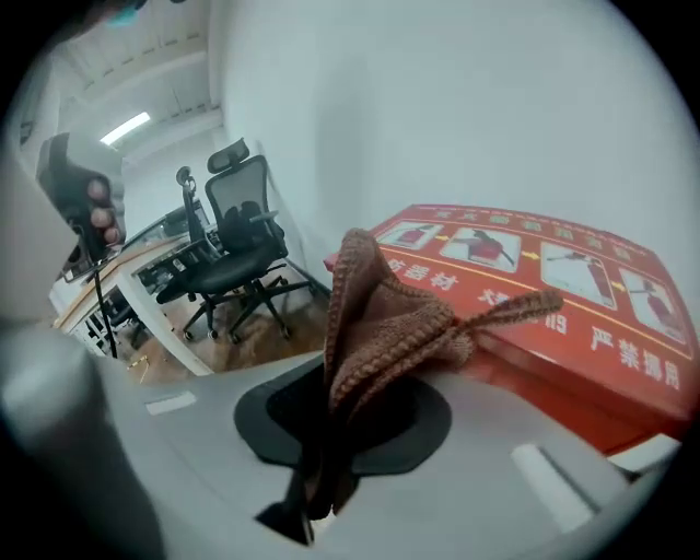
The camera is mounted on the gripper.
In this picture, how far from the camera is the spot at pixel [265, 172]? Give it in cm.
82.9 cm
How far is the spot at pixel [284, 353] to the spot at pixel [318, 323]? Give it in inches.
8.8 in
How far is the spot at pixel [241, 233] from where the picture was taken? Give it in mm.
905 mm
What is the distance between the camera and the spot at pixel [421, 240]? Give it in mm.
178 mm
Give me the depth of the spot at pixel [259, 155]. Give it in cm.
79.9 cm
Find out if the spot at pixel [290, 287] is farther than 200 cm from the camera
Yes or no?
no
